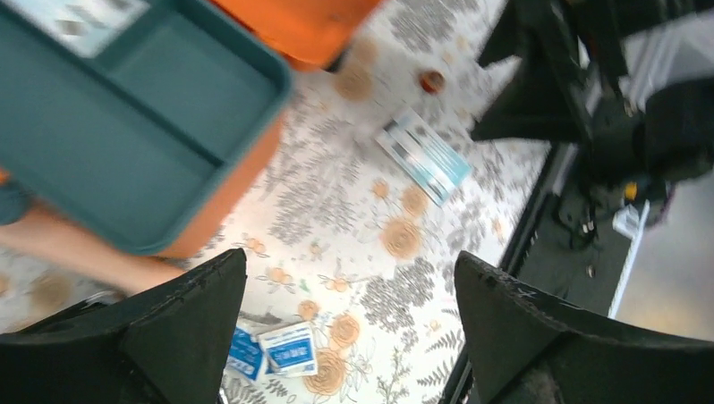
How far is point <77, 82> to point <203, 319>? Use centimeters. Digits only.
22
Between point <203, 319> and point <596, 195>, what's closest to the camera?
point <203, 319>
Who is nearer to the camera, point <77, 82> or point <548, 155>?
point <77, 82>
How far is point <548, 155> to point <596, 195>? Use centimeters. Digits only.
7
